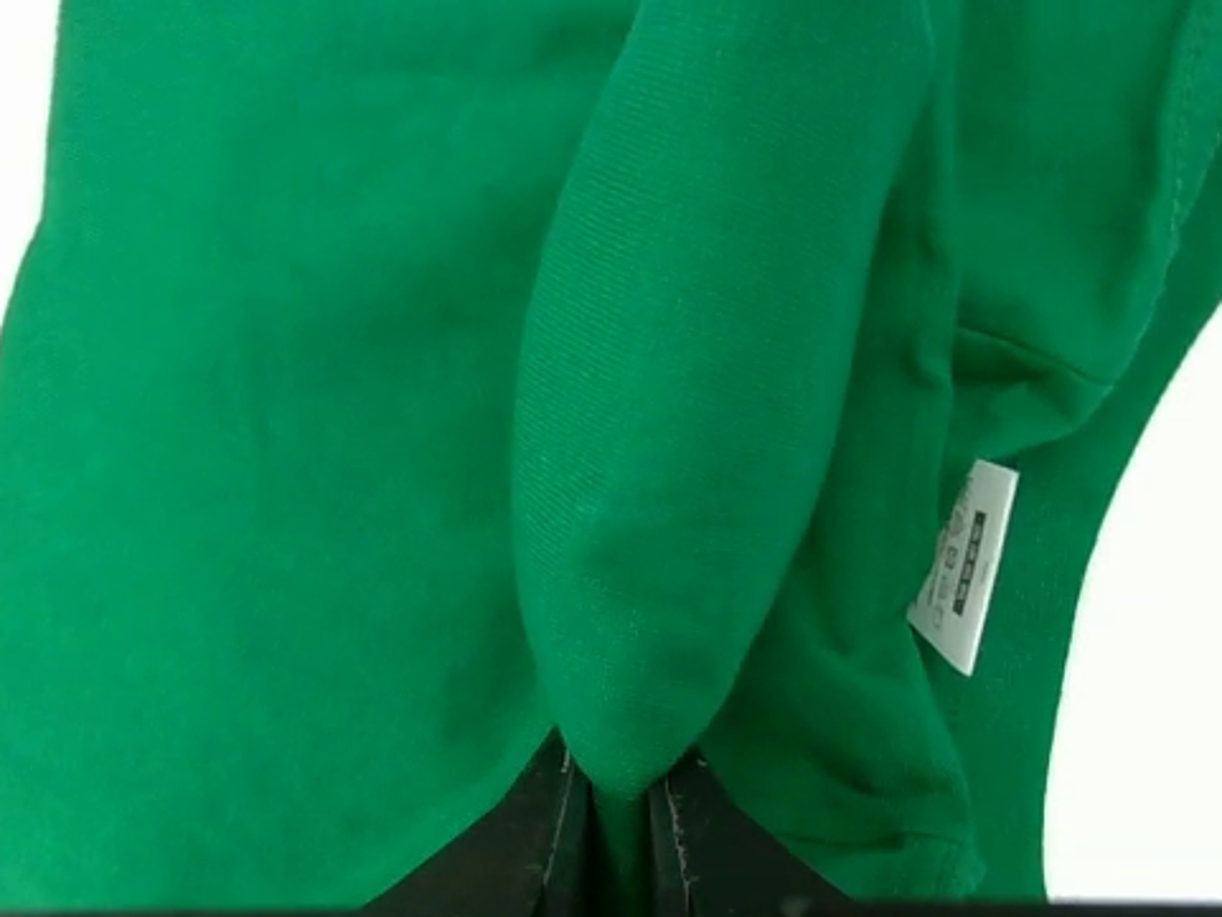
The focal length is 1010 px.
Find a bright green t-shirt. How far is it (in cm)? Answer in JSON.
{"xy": [494, 374], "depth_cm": 16.2}
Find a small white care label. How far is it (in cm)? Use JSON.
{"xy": [951, 608], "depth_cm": 16.4}
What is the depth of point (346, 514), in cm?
16.7
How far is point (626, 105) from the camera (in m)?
0.122
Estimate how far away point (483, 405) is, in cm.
16.3
